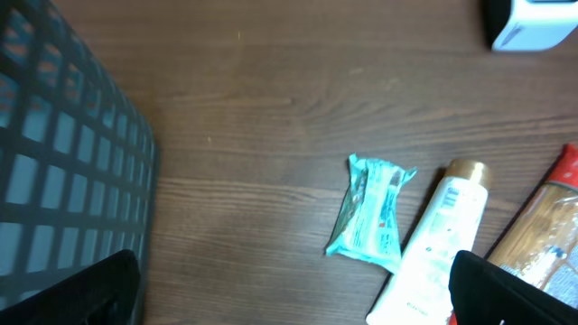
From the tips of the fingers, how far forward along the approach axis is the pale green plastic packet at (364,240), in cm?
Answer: 18.0 centimetres
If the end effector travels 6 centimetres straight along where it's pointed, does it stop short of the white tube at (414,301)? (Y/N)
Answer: Y
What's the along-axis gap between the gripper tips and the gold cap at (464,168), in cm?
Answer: 21.8 centimetres
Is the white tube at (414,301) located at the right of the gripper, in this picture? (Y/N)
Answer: Y
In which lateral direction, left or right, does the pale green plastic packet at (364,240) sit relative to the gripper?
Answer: Right
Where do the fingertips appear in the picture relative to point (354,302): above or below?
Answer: Above
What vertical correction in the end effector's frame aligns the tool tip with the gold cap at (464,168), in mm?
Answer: 75 millimetres down
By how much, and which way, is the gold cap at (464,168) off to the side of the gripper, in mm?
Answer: 194 millimetres right
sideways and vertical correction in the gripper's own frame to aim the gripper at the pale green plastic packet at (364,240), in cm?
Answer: 8.1 centimetres right / 14.4 centimetres down
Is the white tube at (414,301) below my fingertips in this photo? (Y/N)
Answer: Y
